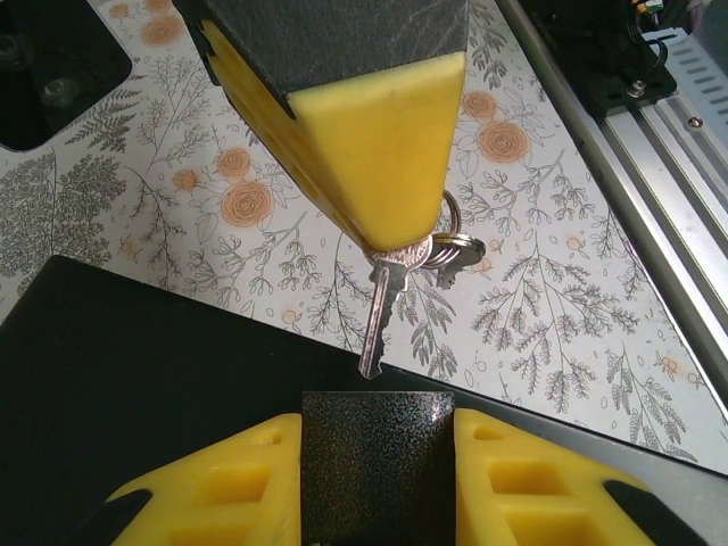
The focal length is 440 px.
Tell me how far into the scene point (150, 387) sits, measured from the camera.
Close to 109 millimeters.
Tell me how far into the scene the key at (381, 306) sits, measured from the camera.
Close to 98 millimeters.
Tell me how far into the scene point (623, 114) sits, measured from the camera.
Close to 349 millimeters.
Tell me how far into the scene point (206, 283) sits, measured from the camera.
Close to 311 millimeters.
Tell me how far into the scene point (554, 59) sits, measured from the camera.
Close to 373 millimeters.
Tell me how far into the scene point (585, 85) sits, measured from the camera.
Close to 350 millimeters.
